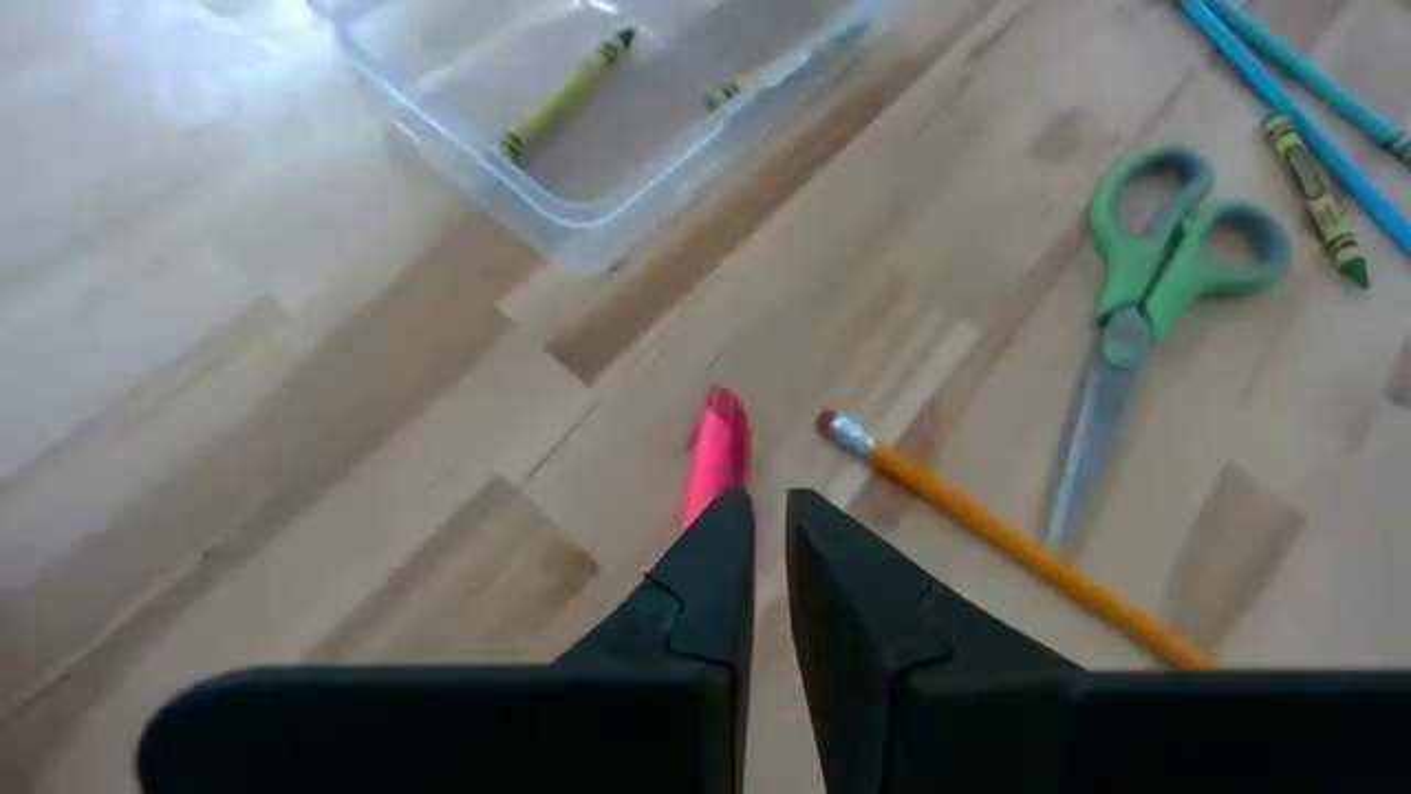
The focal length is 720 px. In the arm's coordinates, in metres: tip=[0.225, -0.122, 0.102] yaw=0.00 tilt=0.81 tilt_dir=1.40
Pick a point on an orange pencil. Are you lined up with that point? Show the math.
Orange pencil: at (841, 428)
Spot straight below the gripper: (682, 627)
Offset right in the picture ≈ 0.050 m
Offset up in the picture ≈ 0.062 m
Picture right, in the arm's axes = (cos(yaw), sin(yaw)) = (cos(0.00), sin(0.00)) = (1.000, 0.000)
Picture up, in the arm's axes = (-sin(yaw), cos(yaw)) = (0.000, 1.000)
Move = offset right × picture right + offset up × picture up = 0.050 × (1.000, 0.000) + 0.062 × (0.000, 1.000) = (0.050, 0.062) m
Goal = tip + move = (0.225, -0.122) + (0.050, 0.062) = (0.275, -0.060) m
Distance to move = √(0.050² + 0.062²) = 0.080 m
Lined up (within 0.02 m)? 0.080 ≥ 0.02, so no
